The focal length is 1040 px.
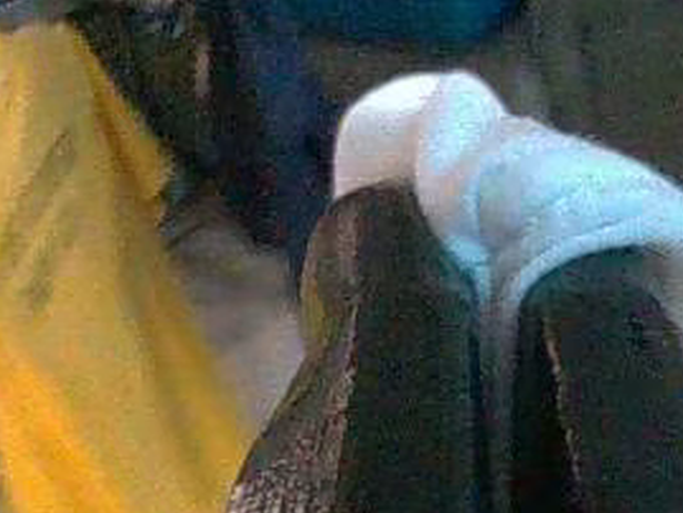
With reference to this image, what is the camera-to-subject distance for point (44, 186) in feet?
2.300

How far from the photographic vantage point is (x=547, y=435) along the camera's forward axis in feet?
0.224

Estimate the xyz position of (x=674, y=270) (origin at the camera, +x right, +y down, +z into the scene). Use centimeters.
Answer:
(2.8, 0.1, 8.4)

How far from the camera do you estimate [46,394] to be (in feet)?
2.181

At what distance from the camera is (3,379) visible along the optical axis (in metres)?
0.665

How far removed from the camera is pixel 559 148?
88 millimetres

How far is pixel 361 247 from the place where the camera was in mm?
82

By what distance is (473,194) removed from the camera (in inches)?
3.32

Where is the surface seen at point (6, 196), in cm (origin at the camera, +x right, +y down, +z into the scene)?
(-21.4, -3.9, 67.3)

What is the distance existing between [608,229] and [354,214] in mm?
22

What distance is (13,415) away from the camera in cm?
66.6

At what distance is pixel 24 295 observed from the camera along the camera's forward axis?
26.42 inches

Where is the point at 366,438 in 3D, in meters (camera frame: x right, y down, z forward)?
(0.002, 0.011, 0.065)

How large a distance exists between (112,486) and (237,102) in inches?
11.70
